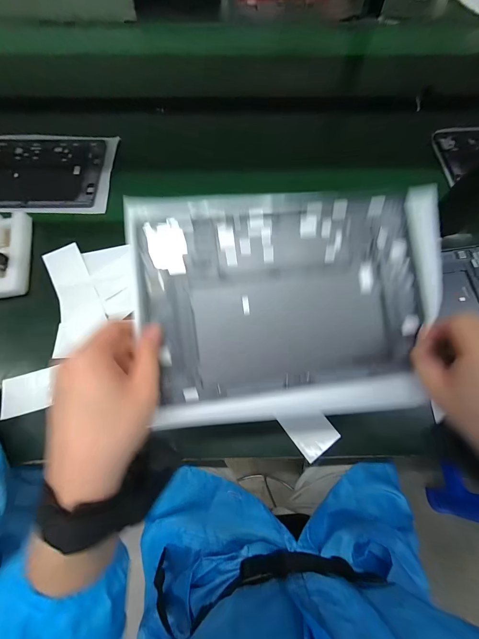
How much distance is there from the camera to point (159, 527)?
1.499 ft

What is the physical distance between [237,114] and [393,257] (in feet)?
2.19

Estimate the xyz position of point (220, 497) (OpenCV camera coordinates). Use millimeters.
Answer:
(-31, 291, 445)

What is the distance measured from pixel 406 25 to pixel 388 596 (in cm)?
133.9

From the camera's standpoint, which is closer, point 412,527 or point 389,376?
point 389,376

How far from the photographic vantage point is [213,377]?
24.4 centimetres

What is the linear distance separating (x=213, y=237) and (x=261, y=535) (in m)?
0.42

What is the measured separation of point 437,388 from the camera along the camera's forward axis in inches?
8.79

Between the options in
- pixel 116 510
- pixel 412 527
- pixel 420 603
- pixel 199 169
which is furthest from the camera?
pixel 199 169

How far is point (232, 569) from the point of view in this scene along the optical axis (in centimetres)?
36.6

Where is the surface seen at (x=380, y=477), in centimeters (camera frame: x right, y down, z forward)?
(25.8, 29.0, 49.9)

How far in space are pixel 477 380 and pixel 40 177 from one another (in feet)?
2.39

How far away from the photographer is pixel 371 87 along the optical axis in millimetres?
854

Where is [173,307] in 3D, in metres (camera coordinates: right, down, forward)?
(-0.059, -0.010, 0.243)

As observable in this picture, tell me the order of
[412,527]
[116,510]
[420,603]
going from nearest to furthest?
[116,510], [420,603], [412,527]

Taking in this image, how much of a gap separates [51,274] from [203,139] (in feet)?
1.75

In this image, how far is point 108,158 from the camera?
54.0cm

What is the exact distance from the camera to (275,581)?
0.31 m

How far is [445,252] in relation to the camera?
471 millimetres

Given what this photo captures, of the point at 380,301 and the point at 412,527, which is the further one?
the point at 412,527

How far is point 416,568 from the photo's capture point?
42.3 centimetres

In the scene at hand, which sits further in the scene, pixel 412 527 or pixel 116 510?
pixel 412 527

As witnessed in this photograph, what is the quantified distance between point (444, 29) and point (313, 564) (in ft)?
4.47
